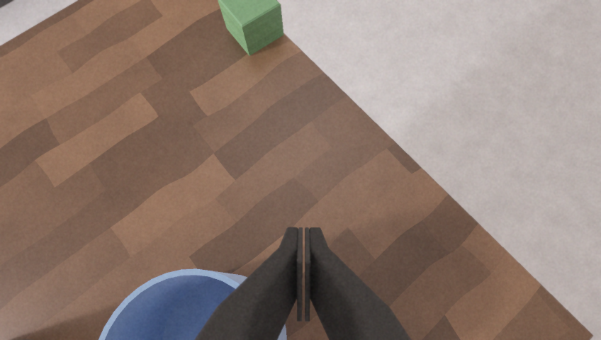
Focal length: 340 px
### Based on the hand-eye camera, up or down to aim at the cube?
up

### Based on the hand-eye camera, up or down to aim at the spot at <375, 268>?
down

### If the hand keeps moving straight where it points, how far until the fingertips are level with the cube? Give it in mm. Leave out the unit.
171

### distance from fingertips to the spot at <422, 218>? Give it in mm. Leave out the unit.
157

